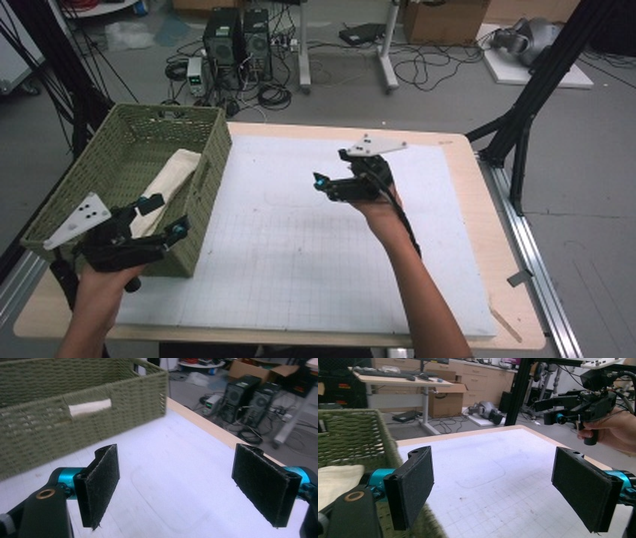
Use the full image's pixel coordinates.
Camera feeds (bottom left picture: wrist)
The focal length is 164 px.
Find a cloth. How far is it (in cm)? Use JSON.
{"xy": [90, 407], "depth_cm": 31.4}
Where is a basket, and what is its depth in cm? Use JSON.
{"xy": [56, 429], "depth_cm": 29.6}
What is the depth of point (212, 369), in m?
2.61
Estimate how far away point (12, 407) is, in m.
0.24
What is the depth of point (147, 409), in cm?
40.8
